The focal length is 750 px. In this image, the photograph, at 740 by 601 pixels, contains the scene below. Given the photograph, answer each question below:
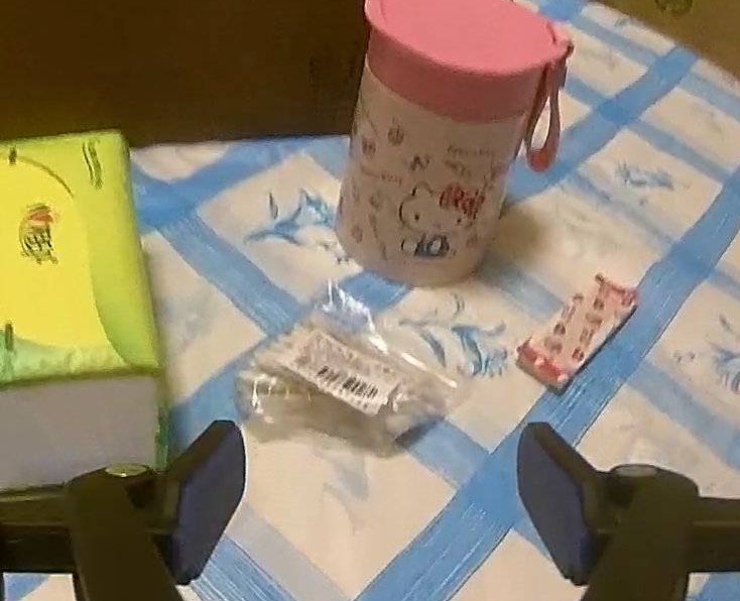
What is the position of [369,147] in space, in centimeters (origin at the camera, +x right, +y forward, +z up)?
(0.0, 35.7, 7.3)

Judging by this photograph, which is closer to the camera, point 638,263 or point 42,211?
point 42,211

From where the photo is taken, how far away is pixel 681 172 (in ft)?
1.670

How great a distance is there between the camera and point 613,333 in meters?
0.394

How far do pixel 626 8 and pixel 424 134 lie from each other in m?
0.465

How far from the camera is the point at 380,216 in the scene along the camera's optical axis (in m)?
0.375

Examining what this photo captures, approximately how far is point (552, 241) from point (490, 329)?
0.085 metres

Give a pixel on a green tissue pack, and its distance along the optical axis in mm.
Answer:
(26, 271), 257 mm

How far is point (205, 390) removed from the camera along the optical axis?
0.335 meters

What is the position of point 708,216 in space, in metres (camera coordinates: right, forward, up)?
(0.233, 0.480, 0.056)

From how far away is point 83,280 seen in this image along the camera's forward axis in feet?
0.855

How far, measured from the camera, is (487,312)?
1.294 feet

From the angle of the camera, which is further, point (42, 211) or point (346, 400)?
point (346, 400)

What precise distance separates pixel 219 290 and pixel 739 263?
12.91 inches

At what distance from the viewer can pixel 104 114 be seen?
0.412 metres

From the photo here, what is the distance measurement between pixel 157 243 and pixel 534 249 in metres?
0.212

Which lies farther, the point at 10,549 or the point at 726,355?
the point at 726,355

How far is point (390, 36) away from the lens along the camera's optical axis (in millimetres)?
309

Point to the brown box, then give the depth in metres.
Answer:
(162, 59), 0.394 metres
